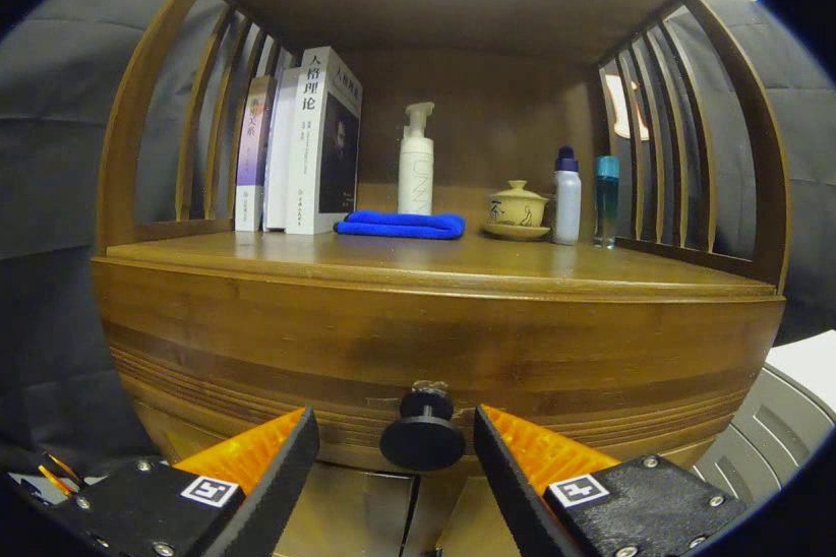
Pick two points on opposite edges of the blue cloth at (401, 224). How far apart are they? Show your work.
Actual size ≈ 13.7 cm
Opposite edges: (341, 222), (464, 227)
Size in pixels = √((464 − 341)² + (227 − 222)²) = 123 px
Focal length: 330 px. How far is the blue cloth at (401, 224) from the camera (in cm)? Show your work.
Distance = focal length × actual size / size in pixels = 330 × 13.7 / 123 = 36.8 cm
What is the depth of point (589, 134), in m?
0.435
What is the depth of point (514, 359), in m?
0.149
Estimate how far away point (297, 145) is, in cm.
33.5
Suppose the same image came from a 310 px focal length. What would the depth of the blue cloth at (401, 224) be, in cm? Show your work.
Distance = focal length × actual size / size in pixels = 310 × 13.7 / 123 = 34.5 cm
